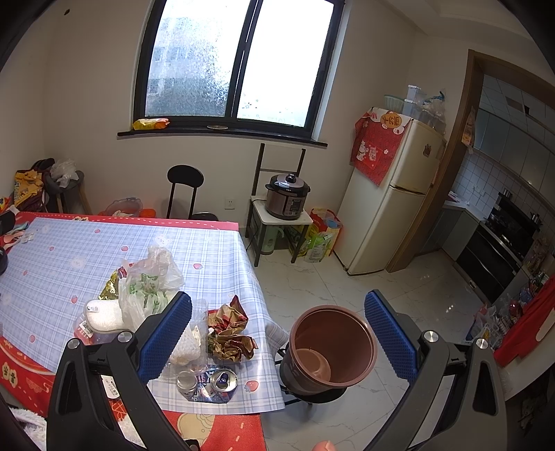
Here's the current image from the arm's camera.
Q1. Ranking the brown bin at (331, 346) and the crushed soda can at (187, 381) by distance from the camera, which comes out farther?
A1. The brown bin

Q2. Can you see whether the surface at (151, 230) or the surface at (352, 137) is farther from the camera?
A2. The surface at (352, 137)

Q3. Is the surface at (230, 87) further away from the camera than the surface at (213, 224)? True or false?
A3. True

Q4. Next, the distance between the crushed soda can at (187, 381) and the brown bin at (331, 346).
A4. About 51.8 centimetres

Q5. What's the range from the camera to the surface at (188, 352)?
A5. About 30.8 centimetres

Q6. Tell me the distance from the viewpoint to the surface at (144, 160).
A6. About 122.5 centimetres

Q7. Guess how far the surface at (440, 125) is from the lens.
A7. About 111.1 centimetres

